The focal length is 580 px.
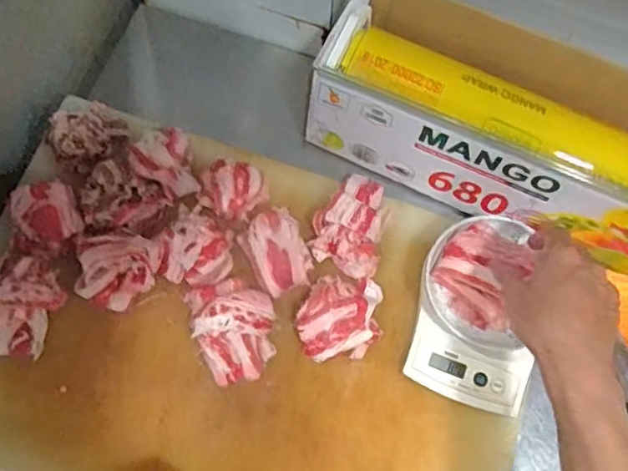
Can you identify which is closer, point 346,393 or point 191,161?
point 346,393

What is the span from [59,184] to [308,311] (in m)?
0.299

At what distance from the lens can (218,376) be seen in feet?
1.922

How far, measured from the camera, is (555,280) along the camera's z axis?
437 millimetres

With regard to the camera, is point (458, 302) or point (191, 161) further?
point (191, 161)

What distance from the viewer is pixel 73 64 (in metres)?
0.712

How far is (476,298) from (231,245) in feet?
0.845

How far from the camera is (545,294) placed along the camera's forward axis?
1.418ft

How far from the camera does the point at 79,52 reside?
719 millimetres

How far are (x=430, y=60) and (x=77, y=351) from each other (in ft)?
1.551

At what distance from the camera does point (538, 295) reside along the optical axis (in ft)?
1.427

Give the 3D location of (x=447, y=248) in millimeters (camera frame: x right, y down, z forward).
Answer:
(133, 13, 579)

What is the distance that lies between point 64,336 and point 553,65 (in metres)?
0.581

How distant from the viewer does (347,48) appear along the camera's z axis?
600mm

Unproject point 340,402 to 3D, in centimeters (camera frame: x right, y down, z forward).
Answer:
(2.7, 17.0, 58.7)

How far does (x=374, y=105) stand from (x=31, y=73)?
15.23 inches

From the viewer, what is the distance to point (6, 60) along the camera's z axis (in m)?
0.607

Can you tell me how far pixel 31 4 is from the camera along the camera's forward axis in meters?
0.626

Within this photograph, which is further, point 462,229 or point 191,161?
point 191,161

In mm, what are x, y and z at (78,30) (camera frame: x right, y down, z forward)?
(-287, -250, 707)

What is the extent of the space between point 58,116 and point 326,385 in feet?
1.324
